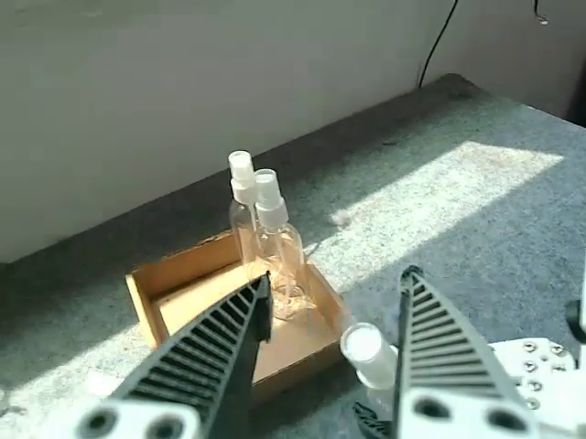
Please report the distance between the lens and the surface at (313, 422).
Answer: Approximately 0.314m
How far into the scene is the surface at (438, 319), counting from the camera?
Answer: Approximately 0.101m
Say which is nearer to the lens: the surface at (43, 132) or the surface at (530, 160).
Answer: The surface at (43, 132)
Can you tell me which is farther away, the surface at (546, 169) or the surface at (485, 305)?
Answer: The surface at (546, 169)
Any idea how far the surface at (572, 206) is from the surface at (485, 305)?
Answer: Approximately 0.183m
